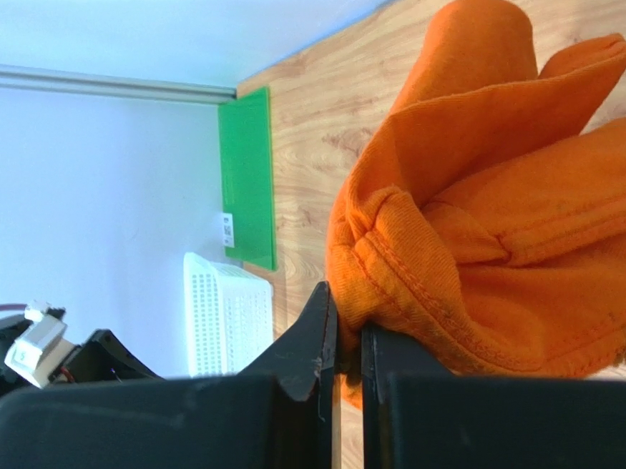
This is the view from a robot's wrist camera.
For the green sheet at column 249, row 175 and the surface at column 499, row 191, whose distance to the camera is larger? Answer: The green sheet at column 249, row 175
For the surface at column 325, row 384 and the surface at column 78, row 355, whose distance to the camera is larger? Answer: The surface at column 78, row 355
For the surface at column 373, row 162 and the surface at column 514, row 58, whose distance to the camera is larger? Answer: The surface at column 514, row 58
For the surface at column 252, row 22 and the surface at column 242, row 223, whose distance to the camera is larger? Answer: The surface at column 242, row 223
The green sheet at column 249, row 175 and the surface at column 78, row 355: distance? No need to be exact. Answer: 44 cm
